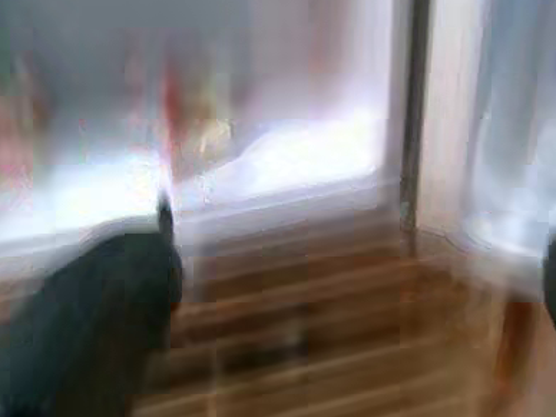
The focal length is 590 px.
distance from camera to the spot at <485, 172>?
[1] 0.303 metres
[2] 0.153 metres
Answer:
1
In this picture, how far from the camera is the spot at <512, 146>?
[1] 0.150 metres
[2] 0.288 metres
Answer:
2
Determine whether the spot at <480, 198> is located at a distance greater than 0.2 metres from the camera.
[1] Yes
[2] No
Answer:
1
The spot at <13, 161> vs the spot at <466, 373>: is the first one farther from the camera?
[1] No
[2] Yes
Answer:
1
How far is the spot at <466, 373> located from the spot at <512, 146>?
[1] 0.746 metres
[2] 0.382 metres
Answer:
2
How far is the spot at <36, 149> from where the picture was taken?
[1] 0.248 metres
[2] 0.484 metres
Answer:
2
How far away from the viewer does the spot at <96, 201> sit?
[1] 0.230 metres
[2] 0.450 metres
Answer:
2
